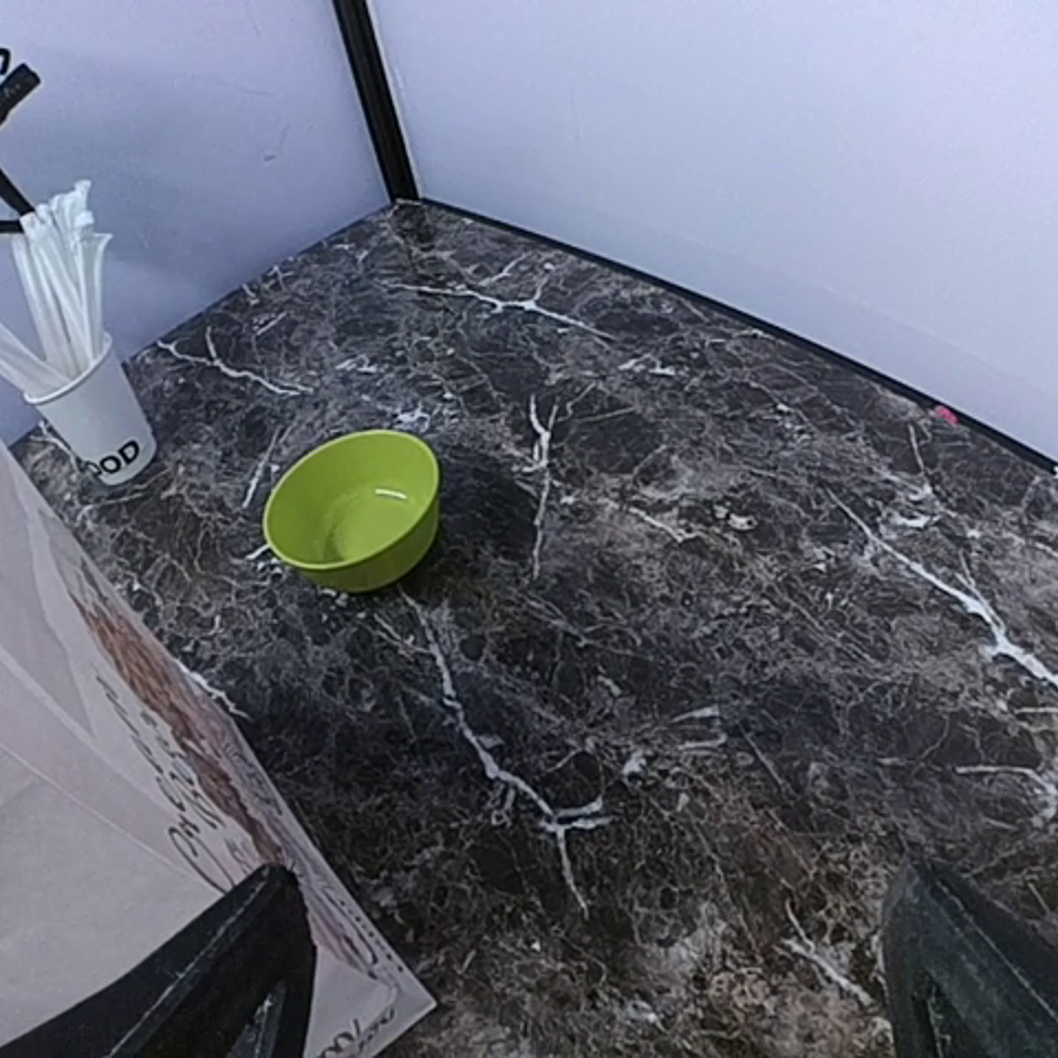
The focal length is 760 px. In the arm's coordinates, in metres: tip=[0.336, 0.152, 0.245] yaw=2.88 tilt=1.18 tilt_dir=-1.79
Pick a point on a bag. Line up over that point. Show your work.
Bag: at (91, 799)
Where the gripper would land: (657, 1032)
Error right in the picture ~ -0.101 m
Error up in the picture ~ 0.017 m
Picture right, in the arm's axes = (cos(yaw), sin(yaw)) = (cos(2.88), sin(2.88)) = (-0.966, 0.259)
Picture up, in the arm's axes = (-sin(yaw), cos(yaw)) = (-0.259, -0.966)
Move = error right * picture right + error up * picture up = -0.101 * (-0.966, 0.259) + 0.017 * (-0.259, -0.966) = (0.093, -0.043) m
Target = tip + move = (0.336, 0.152) + (0.093, -0.043) = (0.429, 0.109) m
Distance to move = sqrt(0.093**2 + (-0.043)**2) = 0.102 m
Lined up before the move (within 0.02 m)? 0.102 >= 0.02, so no
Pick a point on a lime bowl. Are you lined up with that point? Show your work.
Lime bowl: at (355, 508)
Where the gripper would land: (657, 1032)
Error right in the picture ~ -0.185 m
Error up in the picture ~ 0.307 m
Picture right, in the arm's axes = (cos(yaw), sin(yaw)) = (cos(2.88), sin(2.88)) = (-0.966, 0.259)
Picture up, in the arm's axes = (-sin(yaw), cos(yaw)) = (-0.259, -0.966)
Move = error right * picture right + error up * picture up = -0.185 * (-0.966, 0.259) + 0.307 * (-0.259, -0.966) = (0.099, -0.344) m
Target = tip + move = (0.336, 0.152) + (0.099, -0.344) = (0.435, -0.192) m
Distance to move = sqrt(0.099**2 + (-0.344)**2) = 0.358 m
Lined up (within 0.02 m)? 0.358 >= 0.02, so no
